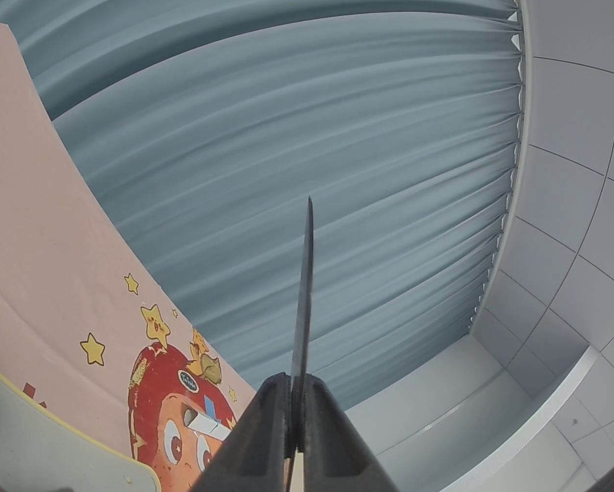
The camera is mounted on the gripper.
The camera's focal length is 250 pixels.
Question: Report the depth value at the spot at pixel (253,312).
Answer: 1304 millimetres

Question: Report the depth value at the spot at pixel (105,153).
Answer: 656 millimetres

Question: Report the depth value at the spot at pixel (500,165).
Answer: 1525 millimetres

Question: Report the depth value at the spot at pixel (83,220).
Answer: 275 millimetres

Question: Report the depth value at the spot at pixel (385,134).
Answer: 1083 millimetres

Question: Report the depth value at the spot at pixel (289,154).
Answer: 948 millimetres

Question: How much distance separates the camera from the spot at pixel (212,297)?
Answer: 1148 millimetres

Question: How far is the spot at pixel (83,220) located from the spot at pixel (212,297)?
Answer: 928 millimetres

